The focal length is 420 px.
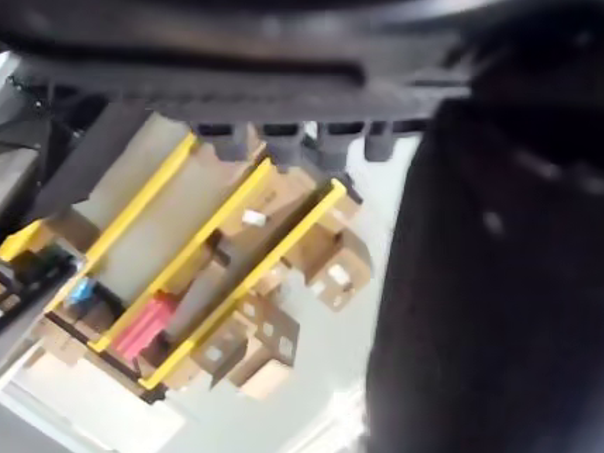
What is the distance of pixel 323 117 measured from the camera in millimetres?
68

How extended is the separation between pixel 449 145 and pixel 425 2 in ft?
0.052

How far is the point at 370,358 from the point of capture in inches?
2.63

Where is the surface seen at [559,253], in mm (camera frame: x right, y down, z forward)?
(26, 3, 42)

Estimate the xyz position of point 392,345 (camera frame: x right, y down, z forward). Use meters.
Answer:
(0.013, 0.017, 0.060)

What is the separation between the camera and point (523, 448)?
49 mm

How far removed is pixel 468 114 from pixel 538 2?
0.013 m

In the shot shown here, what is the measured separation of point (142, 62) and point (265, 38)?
0.052 ft

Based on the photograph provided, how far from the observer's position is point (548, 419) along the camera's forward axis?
4.7cm

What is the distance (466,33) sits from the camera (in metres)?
0.045

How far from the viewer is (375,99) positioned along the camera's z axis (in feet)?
0.189

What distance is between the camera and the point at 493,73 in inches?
1.88

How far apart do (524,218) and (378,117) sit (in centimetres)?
3.0

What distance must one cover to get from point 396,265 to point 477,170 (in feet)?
0.060

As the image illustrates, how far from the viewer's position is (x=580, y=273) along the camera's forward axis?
0.137 ft

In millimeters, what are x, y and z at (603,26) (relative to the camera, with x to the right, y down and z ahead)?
(32, -21, 44)

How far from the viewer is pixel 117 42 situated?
0.157ft
